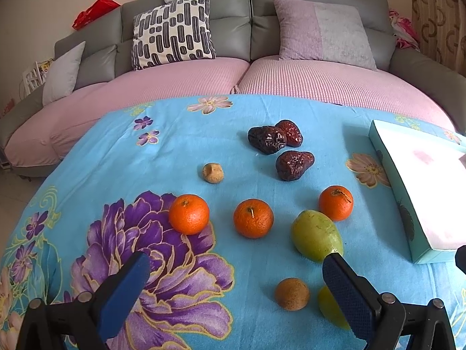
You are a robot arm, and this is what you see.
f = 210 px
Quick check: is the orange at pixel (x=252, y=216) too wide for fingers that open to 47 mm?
no

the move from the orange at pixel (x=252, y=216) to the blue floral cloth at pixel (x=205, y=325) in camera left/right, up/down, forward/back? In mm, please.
left: 37 mm, down: 80 mm, back: 40 mm

